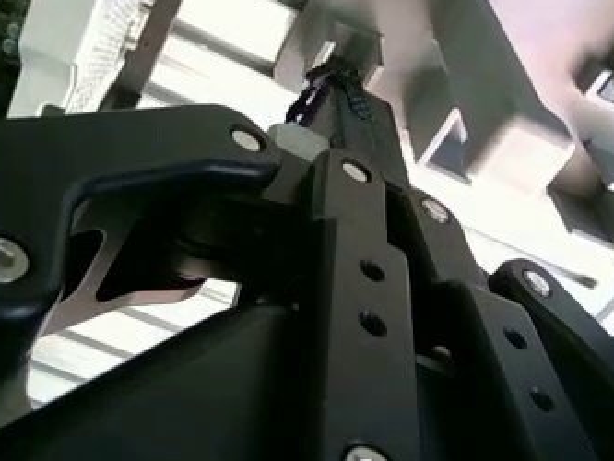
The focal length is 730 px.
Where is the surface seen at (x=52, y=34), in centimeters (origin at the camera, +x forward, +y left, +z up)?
(19.2, 6.9, 5.3)

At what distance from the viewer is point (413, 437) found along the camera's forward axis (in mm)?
74

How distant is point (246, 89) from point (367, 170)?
274 mm

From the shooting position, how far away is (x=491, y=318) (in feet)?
0.328

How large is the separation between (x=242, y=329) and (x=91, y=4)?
0.132 meters

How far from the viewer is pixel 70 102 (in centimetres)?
22.6

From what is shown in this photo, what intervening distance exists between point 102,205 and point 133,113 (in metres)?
0.020

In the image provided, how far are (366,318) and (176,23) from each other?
0.309m

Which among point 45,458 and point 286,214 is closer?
point 45,458

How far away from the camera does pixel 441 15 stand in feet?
1.165

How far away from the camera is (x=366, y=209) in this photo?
0.113m

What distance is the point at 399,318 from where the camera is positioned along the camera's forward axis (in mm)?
91

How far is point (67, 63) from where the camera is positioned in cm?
19.8

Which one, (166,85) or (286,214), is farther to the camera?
(166,85)

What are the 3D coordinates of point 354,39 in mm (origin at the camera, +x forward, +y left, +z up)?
(353, -24, 94)

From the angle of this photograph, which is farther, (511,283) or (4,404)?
(511,283)

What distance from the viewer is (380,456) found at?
0.070 m

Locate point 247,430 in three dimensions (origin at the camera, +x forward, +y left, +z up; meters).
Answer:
(0.075, 0.006, -0.020)

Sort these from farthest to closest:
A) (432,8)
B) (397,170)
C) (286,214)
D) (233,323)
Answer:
(432,8) > (397,170) > (286,214) > (233,323)

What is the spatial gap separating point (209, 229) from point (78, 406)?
46mm

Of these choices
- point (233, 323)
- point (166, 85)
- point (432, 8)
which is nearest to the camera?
point (233, 323)

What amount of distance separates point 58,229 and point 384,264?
4.3 centimetres

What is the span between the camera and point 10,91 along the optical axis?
0.361 metres
